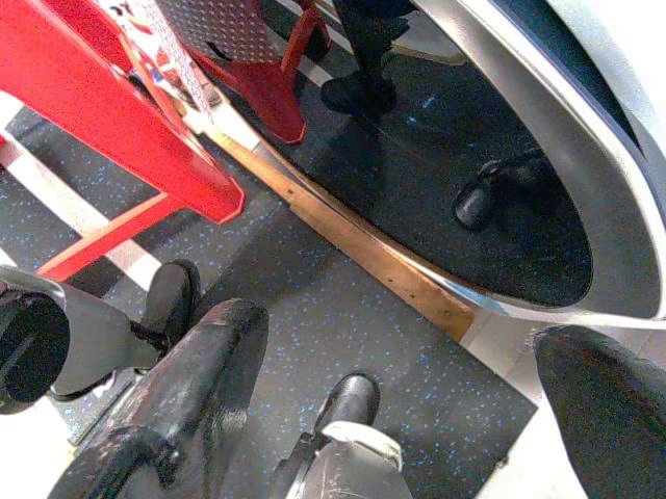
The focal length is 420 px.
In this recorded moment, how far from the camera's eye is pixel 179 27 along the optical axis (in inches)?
15.03

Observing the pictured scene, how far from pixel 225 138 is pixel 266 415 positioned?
44.6cm

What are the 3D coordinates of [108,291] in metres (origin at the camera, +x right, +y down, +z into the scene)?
(-0.358, 0.073, 0.667)

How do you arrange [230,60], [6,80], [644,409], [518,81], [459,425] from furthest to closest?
[459,425] → [230,60] → [6,80] → [518,81] → [644,409]

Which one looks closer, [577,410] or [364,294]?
[577,410]

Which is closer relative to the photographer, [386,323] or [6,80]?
[6,80]

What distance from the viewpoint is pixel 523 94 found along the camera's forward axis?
16.6 cm

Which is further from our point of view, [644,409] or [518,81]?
[518,81]

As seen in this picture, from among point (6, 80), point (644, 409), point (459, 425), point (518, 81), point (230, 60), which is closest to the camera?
point (644, 409)

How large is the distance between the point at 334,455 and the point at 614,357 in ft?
0.67

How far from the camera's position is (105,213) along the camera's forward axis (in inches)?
26.57

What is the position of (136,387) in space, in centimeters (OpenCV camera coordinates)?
(-3.1, 2.2, 6.5)

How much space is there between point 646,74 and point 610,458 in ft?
0.46

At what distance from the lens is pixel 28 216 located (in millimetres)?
686

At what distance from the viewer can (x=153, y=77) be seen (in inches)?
28.23

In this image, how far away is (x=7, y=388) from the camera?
0.963ft

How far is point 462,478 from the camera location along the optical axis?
0.59 meters

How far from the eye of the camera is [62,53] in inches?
12.51

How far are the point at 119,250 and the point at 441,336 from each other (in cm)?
51.7

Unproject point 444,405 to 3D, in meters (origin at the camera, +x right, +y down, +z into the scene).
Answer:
(0.158, 0.228, 0.599)

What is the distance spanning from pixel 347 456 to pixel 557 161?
194mm

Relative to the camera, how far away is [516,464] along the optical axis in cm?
58.3

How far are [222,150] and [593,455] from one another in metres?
0.69
